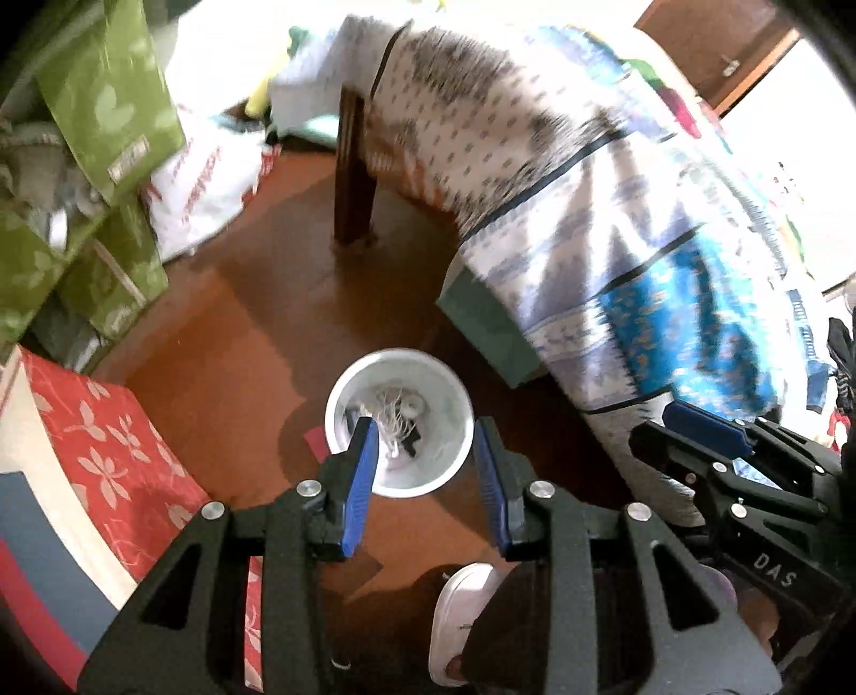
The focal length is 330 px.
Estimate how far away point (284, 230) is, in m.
0.618
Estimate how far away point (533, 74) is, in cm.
17.9
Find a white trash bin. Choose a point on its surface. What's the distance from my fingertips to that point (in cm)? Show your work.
Where the fingertips would meet: pixel (427, 431), depth: about 13.1 cm
White trash bin: pixel (398, 354), depth: about 40.8 cm
Forward = object depth - fingertip depth = 40.8 - 13.1 = 27.7 cm
Right of the fingertips: about -3.7 cm
Down from the fingertips: about -2.4 cm
Total distance = sqrt(forward^2 + right^2 + down^2) = sqrt(27.7^2 + (-3.7)^2 + (-2.4)^2) = 28.0 cm
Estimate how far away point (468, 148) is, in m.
0.246
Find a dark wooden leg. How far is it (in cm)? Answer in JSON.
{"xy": [353, 176], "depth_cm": 43.4}
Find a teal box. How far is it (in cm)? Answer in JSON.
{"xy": [489, 325], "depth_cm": 58.8}
